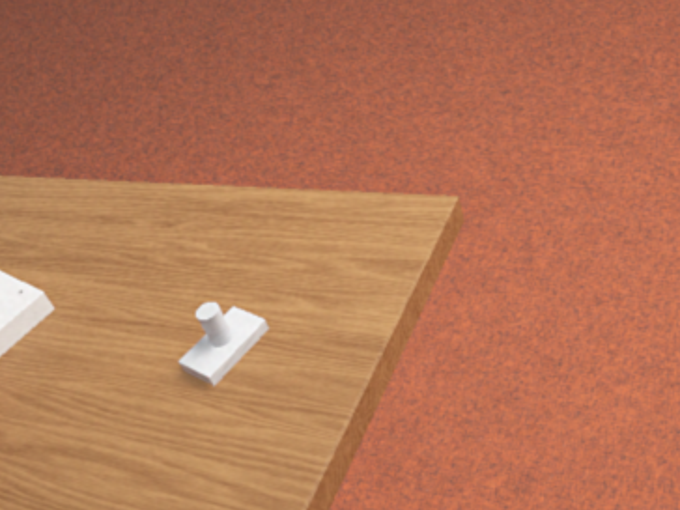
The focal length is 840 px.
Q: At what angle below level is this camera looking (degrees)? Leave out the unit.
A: 38
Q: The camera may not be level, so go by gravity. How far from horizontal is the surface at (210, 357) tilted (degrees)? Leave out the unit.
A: 1
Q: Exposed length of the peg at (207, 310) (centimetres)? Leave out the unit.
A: 3
